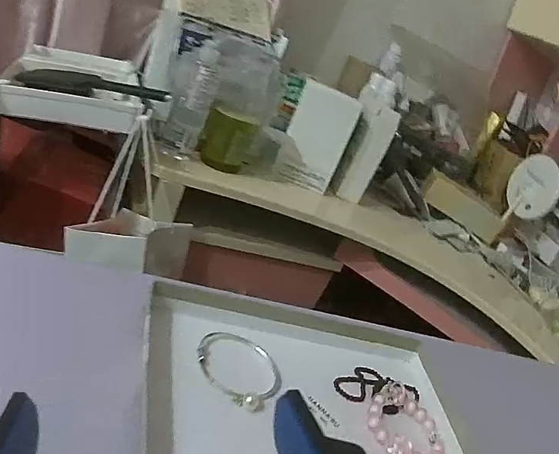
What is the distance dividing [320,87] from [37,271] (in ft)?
1.955

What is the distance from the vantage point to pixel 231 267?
82.9cm

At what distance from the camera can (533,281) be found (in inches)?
39.17

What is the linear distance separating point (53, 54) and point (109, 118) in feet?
1.223

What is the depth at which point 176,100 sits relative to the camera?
0.714m

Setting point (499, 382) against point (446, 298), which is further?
point (446, 298)

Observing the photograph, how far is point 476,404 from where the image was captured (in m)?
0.484

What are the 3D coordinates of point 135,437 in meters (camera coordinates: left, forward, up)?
(0.089, 0.273, -0.135)

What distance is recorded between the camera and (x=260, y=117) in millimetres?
806

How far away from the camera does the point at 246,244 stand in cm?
81.1

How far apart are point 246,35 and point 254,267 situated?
1.387 feet

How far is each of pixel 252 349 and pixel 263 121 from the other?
19.80 inches

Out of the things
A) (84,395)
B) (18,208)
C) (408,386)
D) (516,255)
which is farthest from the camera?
(516,255)

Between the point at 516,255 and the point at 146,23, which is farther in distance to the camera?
the point at 516,255

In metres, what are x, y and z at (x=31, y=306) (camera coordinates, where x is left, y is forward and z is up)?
(0.192, 0.331, -0.061)

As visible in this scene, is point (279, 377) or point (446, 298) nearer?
point (279, 377)

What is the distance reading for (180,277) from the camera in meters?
0.764

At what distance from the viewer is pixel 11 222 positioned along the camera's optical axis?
632mm

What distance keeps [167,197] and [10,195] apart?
0.237 metres

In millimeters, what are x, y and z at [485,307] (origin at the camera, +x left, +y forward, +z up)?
(-385, 808, -131)

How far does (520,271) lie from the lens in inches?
40.01

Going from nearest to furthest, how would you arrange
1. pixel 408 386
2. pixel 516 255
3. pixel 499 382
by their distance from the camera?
pixel 408 386, pixel 499 382, pixel 516 255

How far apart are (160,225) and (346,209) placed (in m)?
0.359
